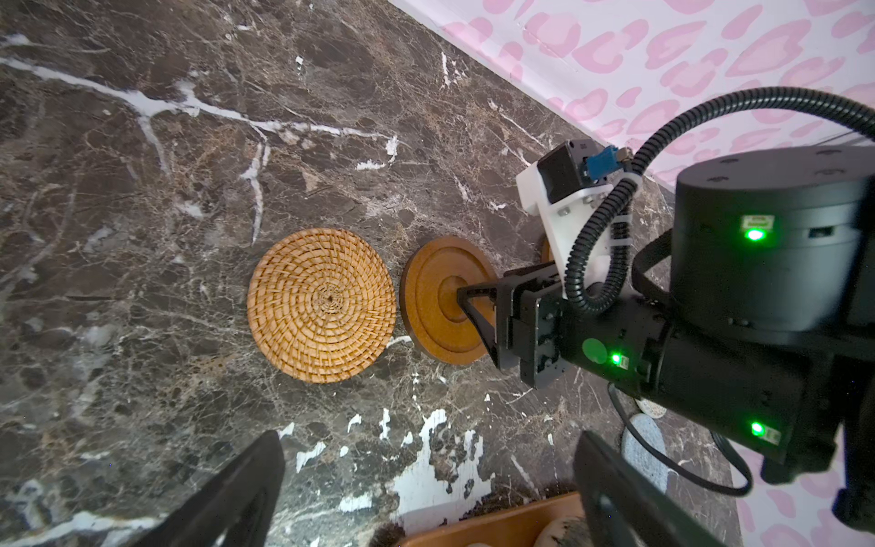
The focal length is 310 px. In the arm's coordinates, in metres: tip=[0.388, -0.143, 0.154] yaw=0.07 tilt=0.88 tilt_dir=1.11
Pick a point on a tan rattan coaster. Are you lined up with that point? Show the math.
Tan rattan coaster: at (320, 302)
Where the gripper would land if it went straight down: (313, 400)
Offset right in the image ≈ -0.002 m
Offset up in the image ≈ 0.063 m
Image right, in the arm's axes = (cos(yaw), sin(yaw)) = (cos(0.07), sin(0.07)) = (0.998, 0.070)
Image up, in the arm's axes = (-sin(yaw), cos(yaw)) = (-0.070, 0.998)
Move = offset right × image right + offset up × image up = -0.002 × (0.998, 0.070) + 0.063 × (-0.070, 0.998) = (-0.006, 0.063) m
Goal = tip + move = (0.388, -0.143) + (-0.006, 0.063) = (0.382, -0.080) m
Distance to move = √((-0.006)² + 0.063²) = 0.063 m
Lined up (within 0.02 m)? 0.063 ≥ 0.02, so no
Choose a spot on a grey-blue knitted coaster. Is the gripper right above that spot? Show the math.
Grey-blue knitted coaster: at (642, 420)
Where the gripper would land if it went straight down: (313, 400)
Offset right in the image ≈ 0.424 m
Offset up in the image ≈ -0.049 m
Image right, in the arm's axes = (cos(yaw), sin(yaw)) = (cos(0.07), sin(0.07)) = (0.998, 0.070)
Image up, in the arm's axes = (-sin(yaw), cos(yaw)) = (-0.070, 0.998)
Move = offset right × image right + offset up × image up = 0.424 × (0.998, 0.070) + (-0.049) × (-0.070, 0.998) = (0.427, -0.019) m
Goal = tip + move = (0.388, -0.143) + (0.427, -0.019) = (0.815, -0.162) m
Distance to move = √(0.427² + (-0.019)²) = 0.427 m
Lined up (within 0.02 m)? 0.427 ≥ 0.02, so no
